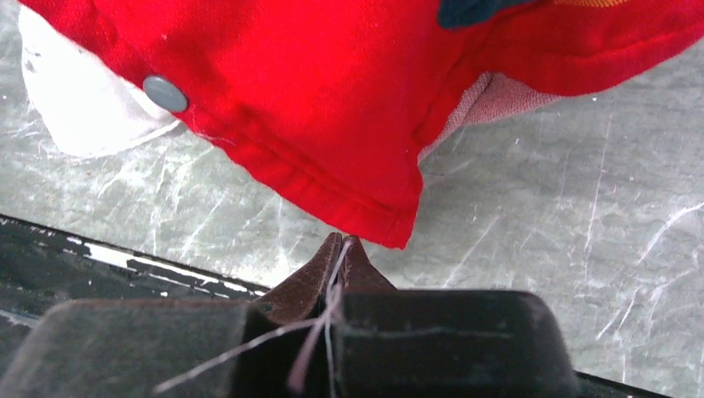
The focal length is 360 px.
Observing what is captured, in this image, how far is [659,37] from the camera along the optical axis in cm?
12.8

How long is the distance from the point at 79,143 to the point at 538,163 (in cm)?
24.2

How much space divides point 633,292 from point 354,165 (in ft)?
0.708

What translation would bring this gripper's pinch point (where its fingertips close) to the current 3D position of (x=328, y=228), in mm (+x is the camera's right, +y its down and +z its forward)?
(-14, 2, 91)

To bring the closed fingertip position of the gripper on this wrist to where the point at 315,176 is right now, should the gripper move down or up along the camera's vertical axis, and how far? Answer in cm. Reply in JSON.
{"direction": "up", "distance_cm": 2.7}

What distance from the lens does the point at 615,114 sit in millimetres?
230

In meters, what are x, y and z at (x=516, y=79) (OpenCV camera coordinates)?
(0.072, -0.054, 0.163)

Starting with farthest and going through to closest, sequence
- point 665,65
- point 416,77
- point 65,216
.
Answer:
point 65,216
point 665,65
point 416,77

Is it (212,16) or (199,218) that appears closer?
(212,16)

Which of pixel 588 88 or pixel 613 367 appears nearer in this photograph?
pixel 588 88

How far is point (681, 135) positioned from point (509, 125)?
109mm

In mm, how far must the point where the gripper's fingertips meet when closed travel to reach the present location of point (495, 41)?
108

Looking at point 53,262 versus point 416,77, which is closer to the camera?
point 416,77

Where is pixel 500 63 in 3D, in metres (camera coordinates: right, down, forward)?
(0.064, -0.060, 0.162)

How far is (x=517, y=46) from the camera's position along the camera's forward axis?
0.495 ft

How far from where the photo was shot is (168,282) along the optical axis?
0.809 ft

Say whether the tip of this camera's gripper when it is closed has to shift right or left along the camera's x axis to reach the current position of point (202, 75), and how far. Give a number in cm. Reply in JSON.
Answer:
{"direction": "left", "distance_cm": 4.0}

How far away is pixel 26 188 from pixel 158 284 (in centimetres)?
11.8

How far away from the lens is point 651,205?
229 mm

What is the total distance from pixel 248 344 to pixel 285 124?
3.43 inches

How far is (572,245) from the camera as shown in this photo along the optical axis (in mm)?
232

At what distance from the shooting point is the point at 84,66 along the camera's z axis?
4.37 inches

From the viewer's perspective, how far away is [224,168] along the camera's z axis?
0.244 meters

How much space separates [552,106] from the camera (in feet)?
0.762

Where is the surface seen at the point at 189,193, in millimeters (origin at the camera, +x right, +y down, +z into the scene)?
(-116, -3, 246)

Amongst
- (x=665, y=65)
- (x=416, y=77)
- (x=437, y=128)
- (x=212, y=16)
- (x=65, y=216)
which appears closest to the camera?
(x=212, y=16)

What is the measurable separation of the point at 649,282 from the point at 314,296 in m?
0.248
